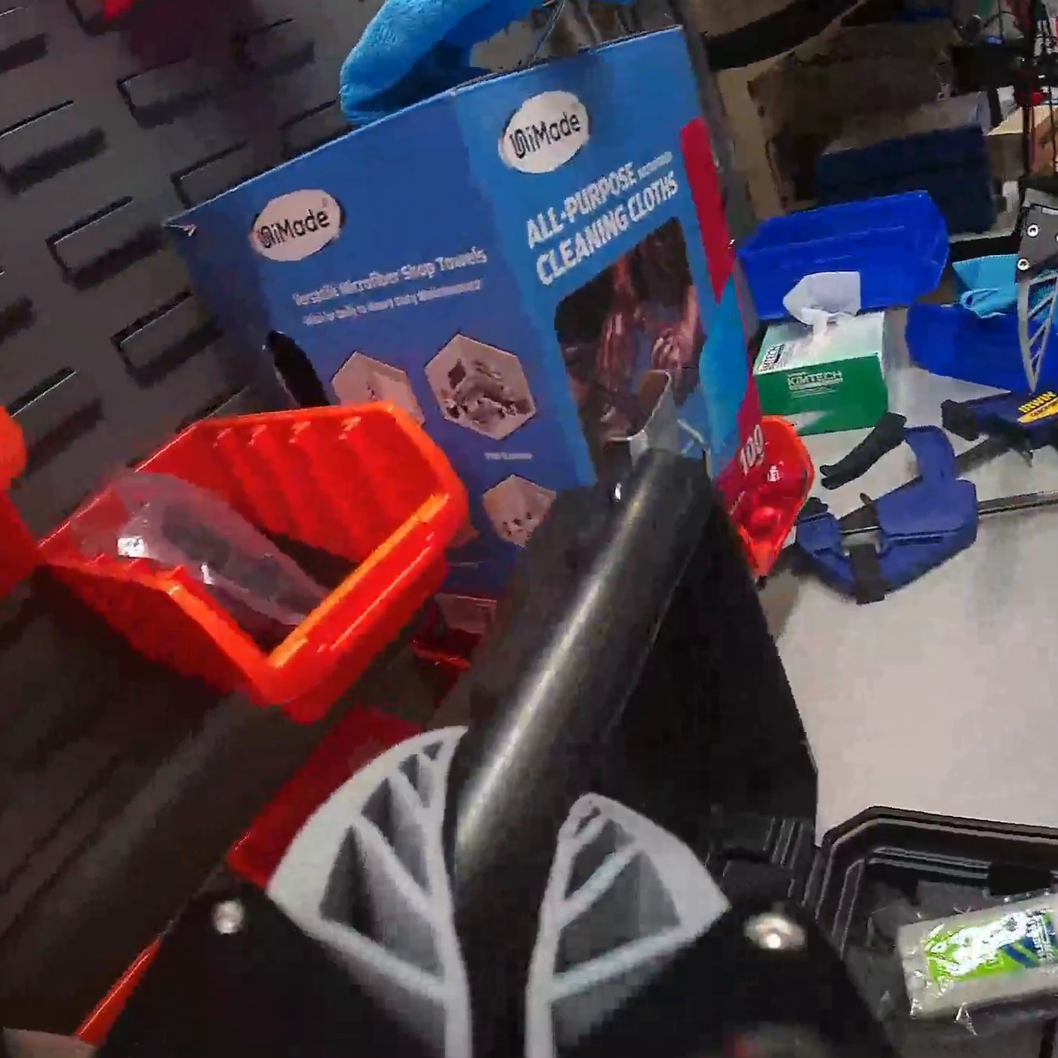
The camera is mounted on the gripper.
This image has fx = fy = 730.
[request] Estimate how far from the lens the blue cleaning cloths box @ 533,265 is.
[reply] About 23.6cm
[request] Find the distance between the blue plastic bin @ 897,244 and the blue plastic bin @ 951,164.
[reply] About 36.4cm
